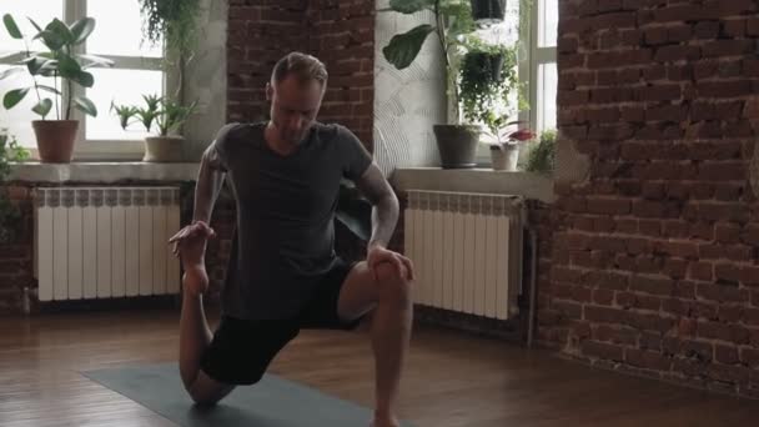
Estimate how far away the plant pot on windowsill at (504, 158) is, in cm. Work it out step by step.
Edge pixels: (490, 154), (519, 154)
Actual size ≈ 13.7 cm
Apparent size = 519 − 490 = 29 px
Focal length ≈ 1120 px
Distance = focal length × actual size / apparent size = 1120 × 13.7 / 29 = 529.1 cm
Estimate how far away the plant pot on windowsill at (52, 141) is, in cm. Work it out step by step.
Edge pixels: (32, 125), (78, 125)
Actual size ≈ 23.9 cm
Apparent size = 78 − 32 = 46 px
Distance = focal length × actual size / apparent size = 1120 × 23.9 / 46 = 581.9 cm
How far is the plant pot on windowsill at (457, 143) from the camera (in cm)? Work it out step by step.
Edge pixels: (434, 132), (480, 132)
Actual size ≈ 23.6 cm
Apparent size = 480 − 434 = 46 px
Distance = focal length × actual size / apparent size = 1120 × 23.6 / 46 = 574.6 cm
